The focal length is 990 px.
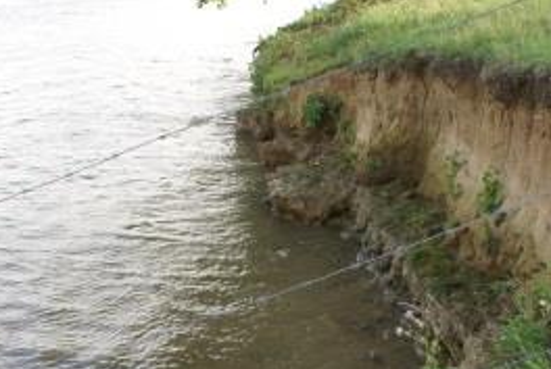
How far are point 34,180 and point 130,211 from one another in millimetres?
3087

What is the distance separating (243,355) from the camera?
8.99 m

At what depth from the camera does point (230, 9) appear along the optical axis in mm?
63238

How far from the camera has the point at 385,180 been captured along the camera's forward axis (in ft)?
41.6

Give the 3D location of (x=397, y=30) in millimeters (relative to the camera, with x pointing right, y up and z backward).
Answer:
(1759, 2211, -14370)

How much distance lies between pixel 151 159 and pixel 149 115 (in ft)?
16.4

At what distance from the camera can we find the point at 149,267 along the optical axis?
12029 mm

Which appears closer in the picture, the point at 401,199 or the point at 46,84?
the point at 401,199

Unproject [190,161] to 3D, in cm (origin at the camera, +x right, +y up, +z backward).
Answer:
(-154, 41, -1814)

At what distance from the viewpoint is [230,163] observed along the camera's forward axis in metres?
17.6

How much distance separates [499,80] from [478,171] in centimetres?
102

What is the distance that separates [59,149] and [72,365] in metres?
11.0

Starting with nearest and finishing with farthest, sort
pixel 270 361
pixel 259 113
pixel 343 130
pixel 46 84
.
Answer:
pixel 270 361, pixel 343 130, pixel 259 113, pixel 46 84

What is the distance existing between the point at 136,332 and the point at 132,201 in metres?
5.79

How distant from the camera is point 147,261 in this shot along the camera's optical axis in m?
12.3

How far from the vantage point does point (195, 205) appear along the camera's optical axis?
1489cm

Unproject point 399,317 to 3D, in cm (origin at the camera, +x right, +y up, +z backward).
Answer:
(117, -126, -926)

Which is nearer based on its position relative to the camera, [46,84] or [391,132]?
[391,132]

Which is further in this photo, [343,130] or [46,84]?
[46,84]

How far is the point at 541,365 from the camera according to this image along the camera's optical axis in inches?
189

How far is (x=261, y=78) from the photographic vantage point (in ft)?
60.4

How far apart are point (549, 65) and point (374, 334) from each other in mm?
2889

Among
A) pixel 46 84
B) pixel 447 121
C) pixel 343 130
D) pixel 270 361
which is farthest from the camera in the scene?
pixel 46 84
